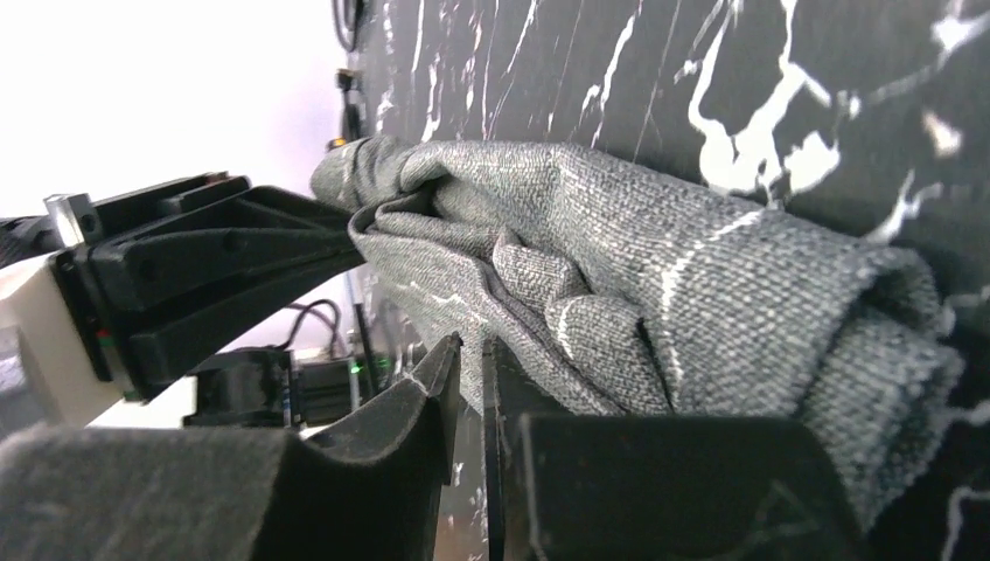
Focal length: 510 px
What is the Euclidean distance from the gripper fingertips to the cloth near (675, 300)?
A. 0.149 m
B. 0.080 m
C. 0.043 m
B
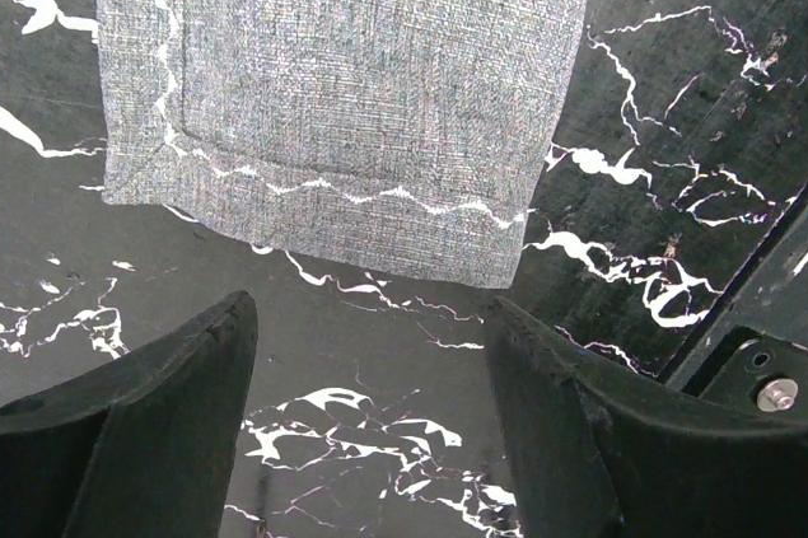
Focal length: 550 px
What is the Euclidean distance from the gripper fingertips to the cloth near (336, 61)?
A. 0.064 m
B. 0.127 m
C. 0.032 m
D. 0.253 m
A
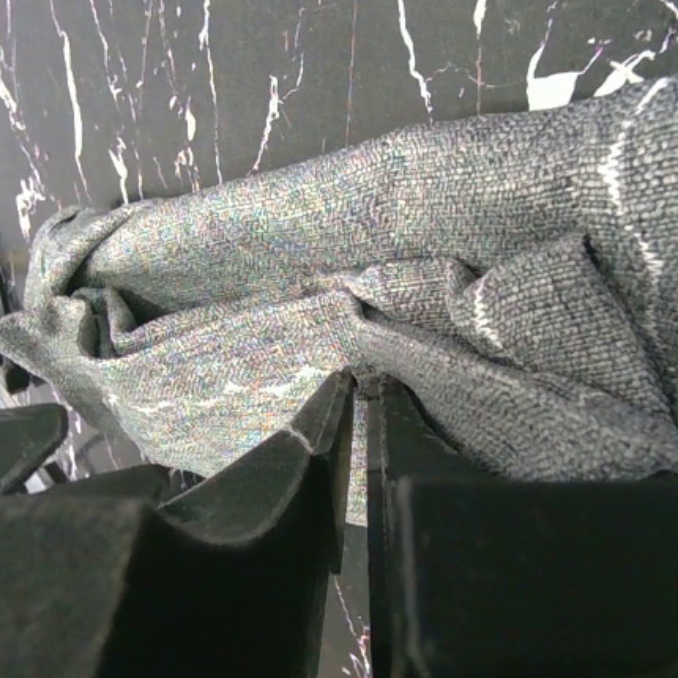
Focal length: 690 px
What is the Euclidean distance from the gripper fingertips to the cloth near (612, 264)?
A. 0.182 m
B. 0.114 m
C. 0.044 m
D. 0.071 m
D
